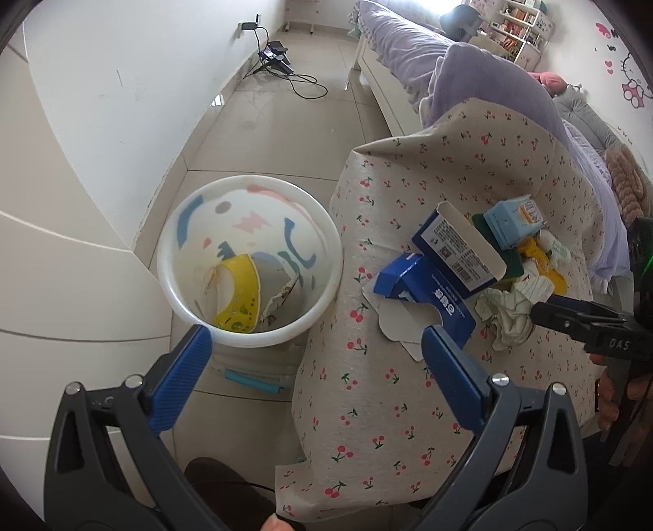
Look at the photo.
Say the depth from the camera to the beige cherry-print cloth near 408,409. roughly 17.3cm
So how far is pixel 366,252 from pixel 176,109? roughly 63.9cm
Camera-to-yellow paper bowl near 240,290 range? roughly 33.2cm
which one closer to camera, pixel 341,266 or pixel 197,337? pixel 197,337
